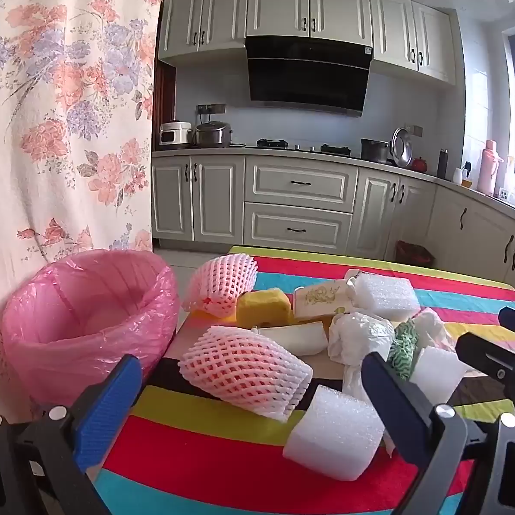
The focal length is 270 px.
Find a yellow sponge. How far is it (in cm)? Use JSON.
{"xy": [263, 308], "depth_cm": 32.4}
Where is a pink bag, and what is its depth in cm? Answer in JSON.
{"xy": [98, 306], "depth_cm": 41.2}
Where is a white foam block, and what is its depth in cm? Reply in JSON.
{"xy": [337, 435], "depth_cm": 16.1}
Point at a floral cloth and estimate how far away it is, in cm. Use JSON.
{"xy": [42, 188], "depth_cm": 30.1}
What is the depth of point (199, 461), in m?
0.191
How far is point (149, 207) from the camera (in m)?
0.646
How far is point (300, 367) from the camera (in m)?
0.228
